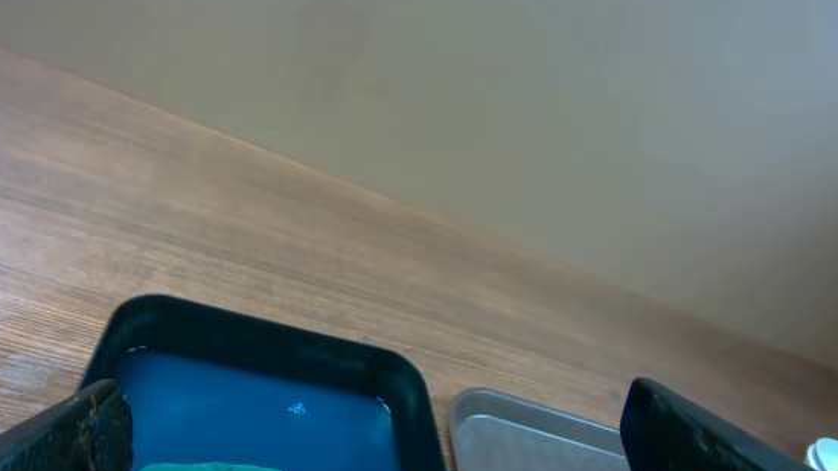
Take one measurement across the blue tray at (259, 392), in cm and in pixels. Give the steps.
Real size ≈ 19.1 cm
Edge pixels: (84, 378), (436, 432)
Size in the image = sqrt((436 - 84)^2 + (432 - 378)^2) = 356 px
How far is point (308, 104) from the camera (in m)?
0.577
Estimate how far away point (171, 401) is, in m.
0.272
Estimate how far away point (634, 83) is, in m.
0.576
